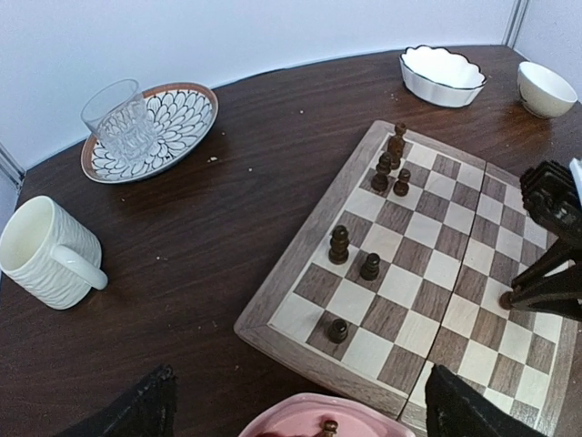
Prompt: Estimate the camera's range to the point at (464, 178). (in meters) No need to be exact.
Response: Approximately 0.29 meters.

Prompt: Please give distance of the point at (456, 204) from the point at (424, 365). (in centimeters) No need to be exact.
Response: That's roughly 16 centimeters.

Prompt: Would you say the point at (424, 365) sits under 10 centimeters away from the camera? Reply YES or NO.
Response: NO

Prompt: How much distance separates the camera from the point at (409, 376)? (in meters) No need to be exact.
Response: Somewhere near 0.20 meters.

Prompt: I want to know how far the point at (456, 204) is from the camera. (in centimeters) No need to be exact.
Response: The point at (456, 204) sits about 28 centimeters away.

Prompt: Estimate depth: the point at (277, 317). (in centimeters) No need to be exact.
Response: The camera is 23 centimeters from the point at (277, 317).

